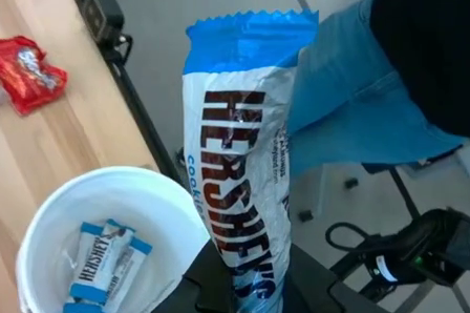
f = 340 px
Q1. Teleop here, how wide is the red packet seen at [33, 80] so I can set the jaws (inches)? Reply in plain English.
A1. In reality, the red packet seen at [33, 80] is 2.3 inches wide.

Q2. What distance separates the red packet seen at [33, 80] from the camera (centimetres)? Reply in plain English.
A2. The range from the camera to the red packet seen at [33, 80] is 36.6 centimetres.

